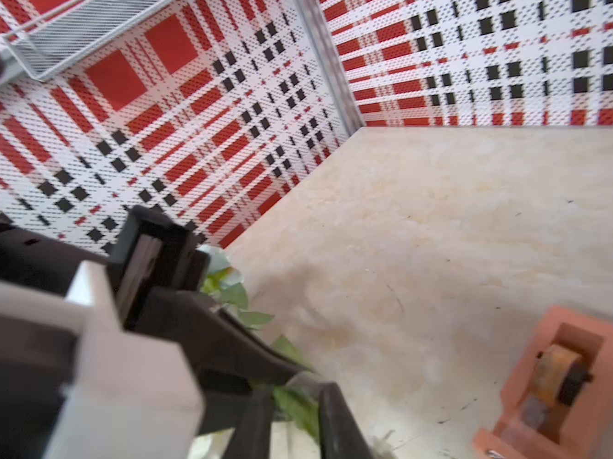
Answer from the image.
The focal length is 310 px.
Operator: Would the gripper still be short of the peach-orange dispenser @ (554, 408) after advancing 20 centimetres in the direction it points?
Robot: nope
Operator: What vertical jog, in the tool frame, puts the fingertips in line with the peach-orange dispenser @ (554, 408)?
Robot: You'd move 9.2 centimetres down.
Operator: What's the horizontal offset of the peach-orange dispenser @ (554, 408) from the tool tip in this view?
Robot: 16.6 centimetres right, roughly.
